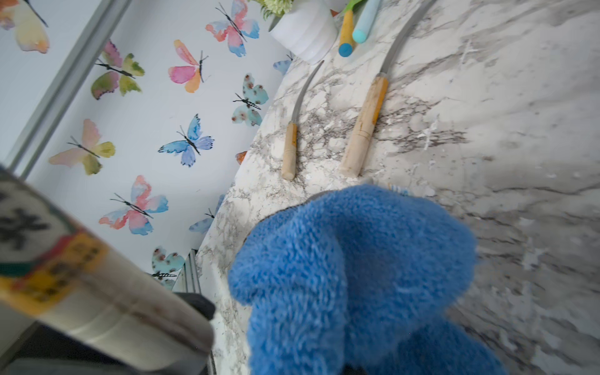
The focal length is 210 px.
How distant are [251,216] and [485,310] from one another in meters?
0.37

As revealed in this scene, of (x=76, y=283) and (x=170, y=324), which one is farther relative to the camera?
(x=170, y=324)

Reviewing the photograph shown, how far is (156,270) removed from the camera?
0.62 meters

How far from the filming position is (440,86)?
219 mm

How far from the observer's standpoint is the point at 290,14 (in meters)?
0.39

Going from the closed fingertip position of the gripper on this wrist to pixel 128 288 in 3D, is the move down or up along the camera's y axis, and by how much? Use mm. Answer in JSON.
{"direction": "up", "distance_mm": 18}

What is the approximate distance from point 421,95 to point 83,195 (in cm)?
73.3

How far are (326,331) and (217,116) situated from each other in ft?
2.21

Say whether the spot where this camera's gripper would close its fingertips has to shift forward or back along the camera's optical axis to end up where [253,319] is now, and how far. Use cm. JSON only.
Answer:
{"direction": "back", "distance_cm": 3.5}

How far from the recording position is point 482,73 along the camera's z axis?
0.19m

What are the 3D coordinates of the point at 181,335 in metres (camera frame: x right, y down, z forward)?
(-0.048, 0.056, 0.084)

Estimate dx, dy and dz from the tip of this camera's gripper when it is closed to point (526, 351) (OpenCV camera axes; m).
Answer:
(0.121, 0.033, 0.018)

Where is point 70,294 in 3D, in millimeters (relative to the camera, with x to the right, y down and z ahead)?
(-67, 29, 61)

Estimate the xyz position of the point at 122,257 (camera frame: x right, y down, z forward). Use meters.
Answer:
(-0.065, 0.024, 0.076)

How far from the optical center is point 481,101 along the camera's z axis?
0.18 m

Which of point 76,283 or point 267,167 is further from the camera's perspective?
point 267,167

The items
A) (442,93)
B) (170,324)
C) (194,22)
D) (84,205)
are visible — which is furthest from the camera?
(194,22)

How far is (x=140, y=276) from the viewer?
7.9 cm

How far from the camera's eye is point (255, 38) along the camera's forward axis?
2.107 ft

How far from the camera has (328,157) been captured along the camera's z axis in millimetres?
315

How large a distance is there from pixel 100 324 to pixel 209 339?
0.04 metres

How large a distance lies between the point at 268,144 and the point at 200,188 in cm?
27.8

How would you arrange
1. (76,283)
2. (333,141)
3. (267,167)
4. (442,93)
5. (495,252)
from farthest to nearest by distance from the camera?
(267,167), (333,141), (442,93), (495,252), (76,283)

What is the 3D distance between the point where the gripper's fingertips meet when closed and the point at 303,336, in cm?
4.3

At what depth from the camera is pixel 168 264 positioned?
633 mm

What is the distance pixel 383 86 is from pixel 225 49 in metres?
0.54

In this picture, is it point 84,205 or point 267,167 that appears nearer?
point 267,167
